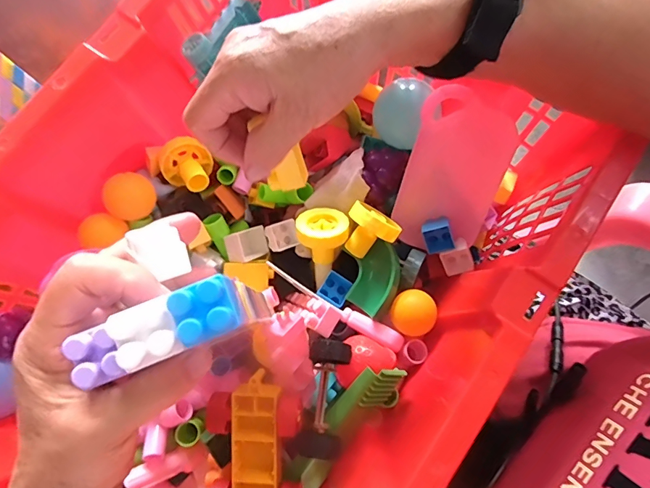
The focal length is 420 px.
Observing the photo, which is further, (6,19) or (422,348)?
(6,19)

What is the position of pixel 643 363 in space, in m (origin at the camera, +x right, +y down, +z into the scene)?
(0.197, 0.073, 0.251)

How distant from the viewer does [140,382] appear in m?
0.182

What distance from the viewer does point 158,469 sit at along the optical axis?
331 millimetres

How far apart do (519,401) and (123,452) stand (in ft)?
1.029

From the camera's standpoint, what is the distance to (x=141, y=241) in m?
0.211

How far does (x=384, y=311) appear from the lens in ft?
1.162

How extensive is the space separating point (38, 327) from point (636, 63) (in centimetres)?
31.4

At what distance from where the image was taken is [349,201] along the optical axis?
36.2cm

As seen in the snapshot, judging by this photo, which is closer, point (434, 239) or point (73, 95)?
point (73, 95)

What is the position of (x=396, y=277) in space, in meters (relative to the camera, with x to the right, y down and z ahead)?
(0.060, 0.028, 0.346)

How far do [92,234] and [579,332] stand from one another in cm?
44.3

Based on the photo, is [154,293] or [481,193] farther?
[481,193]

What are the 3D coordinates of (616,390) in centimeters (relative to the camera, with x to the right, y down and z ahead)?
(17.7, 8.9, 24.8)

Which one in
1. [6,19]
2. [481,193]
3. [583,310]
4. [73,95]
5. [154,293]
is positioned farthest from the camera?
[6,19]

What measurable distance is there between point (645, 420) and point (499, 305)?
9.8 cm

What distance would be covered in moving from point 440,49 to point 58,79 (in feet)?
0.838

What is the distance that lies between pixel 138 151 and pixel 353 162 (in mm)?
186

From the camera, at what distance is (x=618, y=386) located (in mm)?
249

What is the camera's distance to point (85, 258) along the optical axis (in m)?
0.191

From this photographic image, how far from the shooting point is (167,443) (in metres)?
0.340

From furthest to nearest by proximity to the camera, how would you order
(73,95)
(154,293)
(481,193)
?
(481,193) → (73,95) → (154,293)

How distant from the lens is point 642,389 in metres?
0.235
